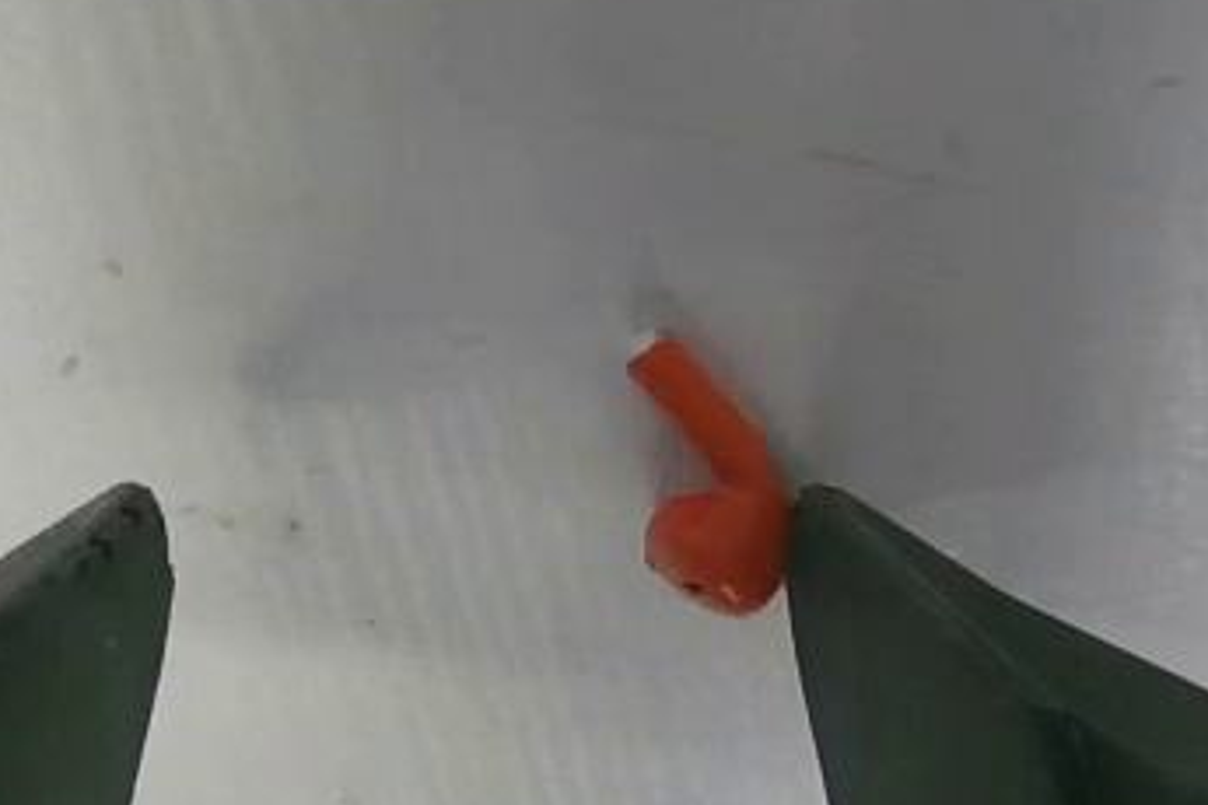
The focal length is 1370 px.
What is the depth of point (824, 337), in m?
0.142
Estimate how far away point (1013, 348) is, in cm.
13.6
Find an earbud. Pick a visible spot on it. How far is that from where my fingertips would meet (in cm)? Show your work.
Where the fingertips would meet: pixel (478, 511), depth ≈ 14.9 cm
Earbud: pixel (716, 547), depth ≈ 14.6 cm
Forward = object depth - fingertip depth = 14.6 - 14.9 = -0.3 cm
Right of the fingertips ≈ 2.5 cm
Down from the fingertips ≈ 0.4 cm
Distance = √(forward² + right² + down²) = √((-0.3)² + 2.5² + 0.4²) = 2.5 cm
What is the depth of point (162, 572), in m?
0.147
